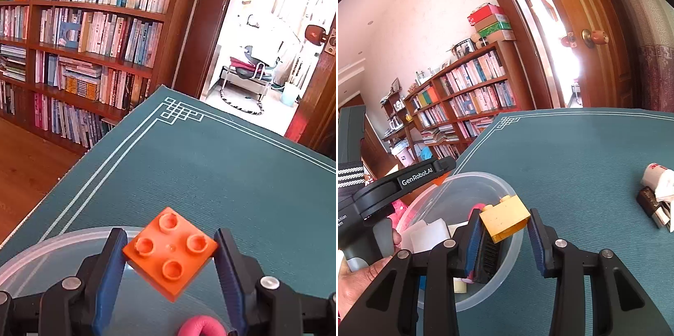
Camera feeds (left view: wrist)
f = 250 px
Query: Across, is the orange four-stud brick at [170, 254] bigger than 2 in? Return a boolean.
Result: false
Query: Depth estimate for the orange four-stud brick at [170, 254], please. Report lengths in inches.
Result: 4.0 in
